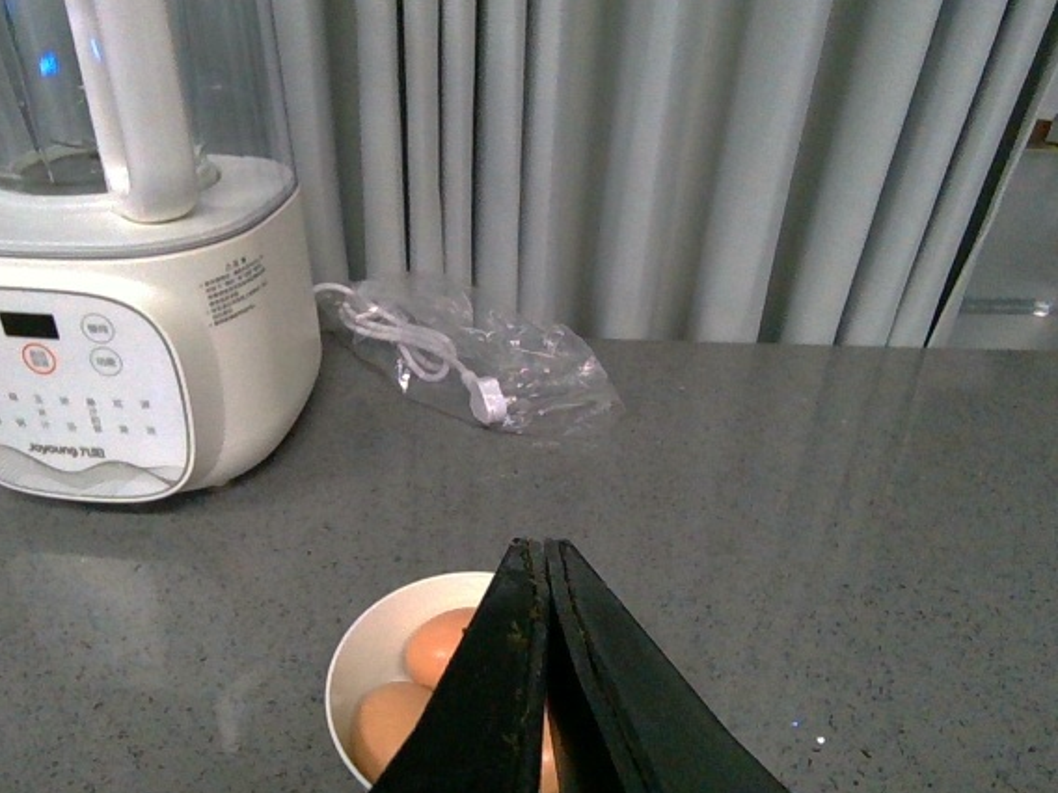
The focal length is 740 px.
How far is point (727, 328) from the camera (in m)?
0.673
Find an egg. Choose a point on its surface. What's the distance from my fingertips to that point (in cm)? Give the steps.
Where the fingertips would meet: at (521, 561), depth ~ 10.0 cm
Egg: at (390, 710), depth ~ 28.6 cm
Ahead = object depth - fingertip depth = 28.6 - 10.0 = 18.6 cm
Right of the fingertips ~ -3.6 cm
Down from the fingertips ~ 10.0 cm
Distance = sqrt(ahead**2 + right**2 + down**2) = sqrt(18.6**2 + (-3.6)**2 + 10.0**2) = 21.4 cm
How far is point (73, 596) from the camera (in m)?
0.393
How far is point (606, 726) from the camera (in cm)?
7.0
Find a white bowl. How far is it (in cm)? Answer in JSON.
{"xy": [369, 656], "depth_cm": 31.6}
